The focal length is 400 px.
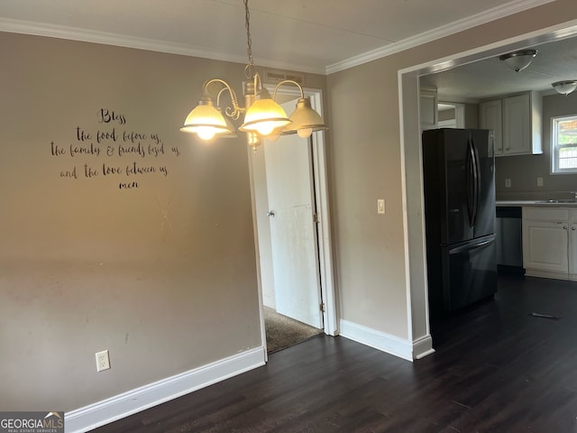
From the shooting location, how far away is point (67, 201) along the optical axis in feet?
7.50

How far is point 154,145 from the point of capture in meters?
2.57

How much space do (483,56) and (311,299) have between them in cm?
236

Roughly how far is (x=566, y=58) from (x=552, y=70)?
49 centimetres

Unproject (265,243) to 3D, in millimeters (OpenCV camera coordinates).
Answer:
(-250, 289, 4383)

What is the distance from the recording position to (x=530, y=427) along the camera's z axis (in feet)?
7.02

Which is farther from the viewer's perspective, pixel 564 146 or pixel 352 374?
pixel 564 146

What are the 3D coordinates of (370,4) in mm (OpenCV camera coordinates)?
(431, -1110, 2109)

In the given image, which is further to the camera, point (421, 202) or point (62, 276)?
point (421, 202)

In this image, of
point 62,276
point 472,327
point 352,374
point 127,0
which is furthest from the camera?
point 472,327

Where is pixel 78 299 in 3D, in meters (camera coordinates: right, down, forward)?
(-1.21, 0.48, 2.34)

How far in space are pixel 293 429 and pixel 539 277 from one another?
4017 mm

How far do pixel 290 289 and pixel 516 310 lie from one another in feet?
7.10

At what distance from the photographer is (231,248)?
9.55 feet

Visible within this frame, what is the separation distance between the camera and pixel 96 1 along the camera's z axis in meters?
1.90

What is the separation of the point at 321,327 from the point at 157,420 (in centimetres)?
166

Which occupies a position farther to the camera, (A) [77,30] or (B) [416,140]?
(B) [416,140]

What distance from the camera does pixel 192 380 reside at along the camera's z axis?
2.76 meters

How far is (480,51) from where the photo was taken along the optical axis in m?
2.42

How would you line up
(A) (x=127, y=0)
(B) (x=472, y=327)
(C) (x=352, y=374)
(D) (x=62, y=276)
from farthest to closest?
(B) (x=472, y=327), (C) (x=352, y=374), (D) (x=62, y=276), (A) (x=127, y=0)

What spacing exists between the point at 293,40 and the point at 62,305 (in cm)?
212

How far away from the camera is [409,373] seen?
282cm

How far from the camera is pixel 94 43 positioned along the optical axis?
233 cm
